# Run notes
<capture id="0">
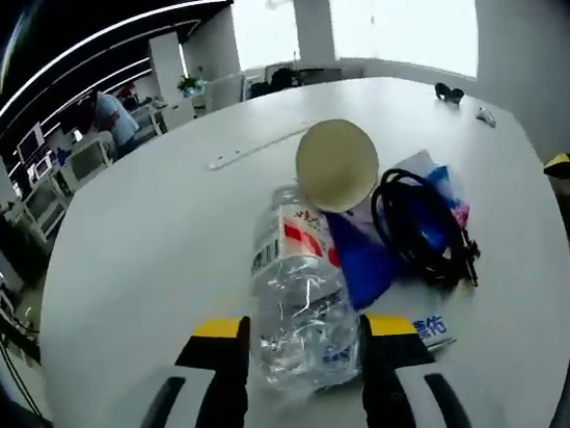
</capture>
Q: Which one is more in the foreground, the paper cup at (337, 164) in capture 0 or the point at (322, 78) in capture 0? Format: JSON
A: {"result": "paper cup at (337, 164) in capture 0"}
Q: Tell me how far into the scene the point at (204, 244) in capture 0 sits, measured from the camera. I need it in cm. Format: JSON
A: {"result_cm": 23.0}
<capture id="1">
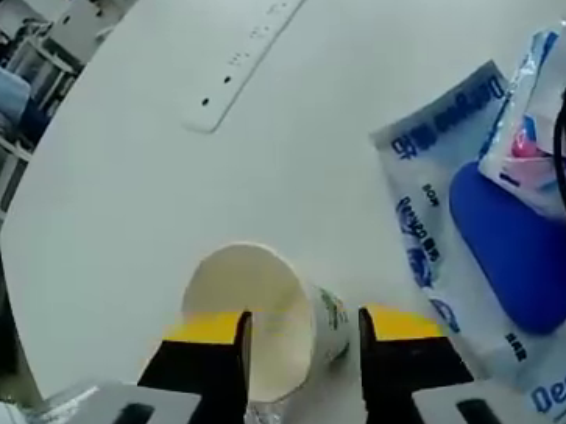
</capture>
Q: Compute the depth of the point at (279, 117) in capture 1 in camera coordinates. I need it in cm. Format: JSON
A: {"result_cm": 27.7}
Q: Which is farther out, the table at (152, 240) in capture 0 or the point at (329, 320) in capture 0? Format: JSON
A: {"result": "table at (152, 240) in capture 0"}
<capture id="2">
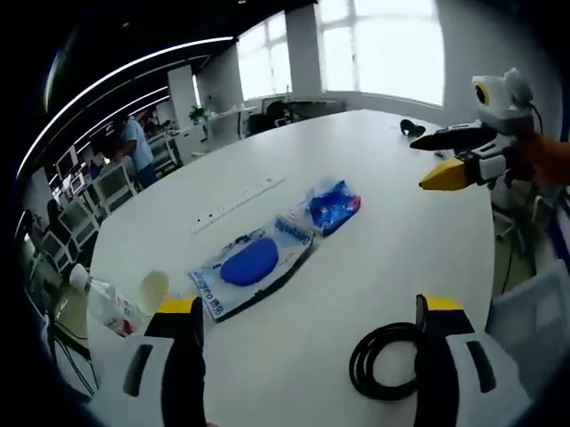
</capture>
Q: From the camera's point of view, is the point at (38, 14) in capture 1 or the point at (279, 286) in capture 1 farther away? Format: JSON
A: {"result": "point at (38, 14) in capture 1"}
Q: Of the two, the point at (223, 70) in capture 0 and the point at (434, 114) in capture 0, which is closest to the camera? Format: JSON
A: {"result": "point at (434, 114) in capture 0"}
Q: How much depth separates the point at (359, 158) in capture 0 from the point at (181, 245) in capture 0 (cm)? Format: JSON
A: {"result_cm": 7.2}
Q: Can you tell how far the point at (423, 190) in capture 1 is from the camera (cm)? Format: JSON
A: {"result_cm": 18.8}
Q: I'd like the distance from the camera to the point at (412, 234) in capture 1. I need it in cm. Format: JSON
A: {"result_cm": 18.5}
